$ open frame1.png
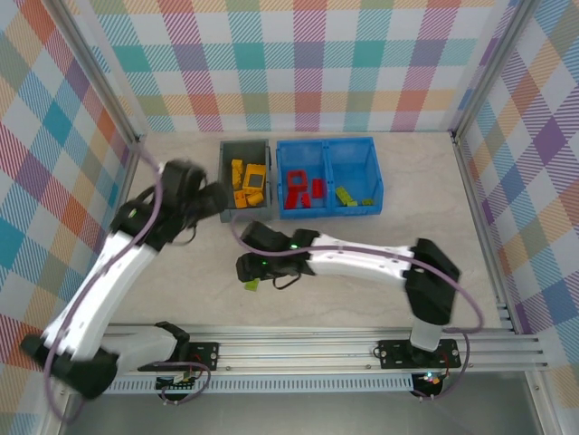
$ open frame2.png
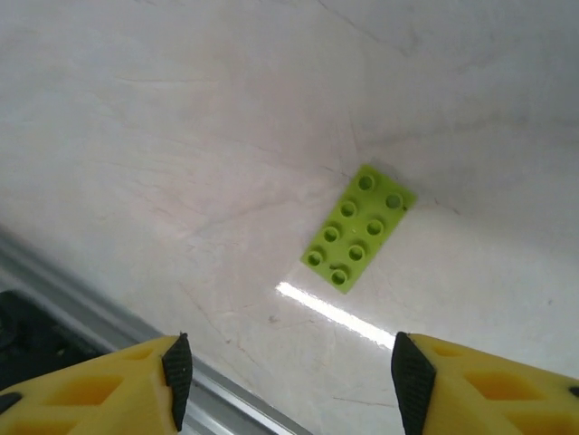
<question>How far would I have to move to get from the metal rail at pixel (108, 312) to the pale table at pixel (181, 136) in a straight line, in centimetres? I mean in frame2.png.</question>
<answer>15.1 centimeters.</answer>
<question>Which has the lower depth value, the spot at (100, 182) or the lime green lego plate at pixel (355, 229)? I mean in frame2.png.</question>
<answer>The lime green lego plate at pixel (355, 229).</answer>
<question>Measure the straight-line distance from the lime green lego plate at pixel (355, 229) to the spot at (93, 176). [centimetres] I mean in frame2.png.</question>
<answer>20.5 centimeters.</answer>
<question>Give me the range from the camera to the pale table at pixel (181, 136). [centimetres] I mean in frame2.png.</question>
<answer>23.4 centimeters.</answer>
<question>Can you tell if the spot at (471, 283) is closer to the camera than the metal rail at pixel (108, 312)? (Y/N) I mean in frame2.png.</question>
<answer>Y.</answer>
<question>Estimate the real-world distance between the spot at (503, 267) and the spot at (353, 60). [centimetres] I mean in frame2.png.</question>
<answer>12.8 centimeters.</answer>
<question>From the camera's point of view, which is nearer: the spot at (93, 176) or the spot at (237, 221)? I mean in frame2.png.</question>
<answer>The spot at (237, 221).</answer>
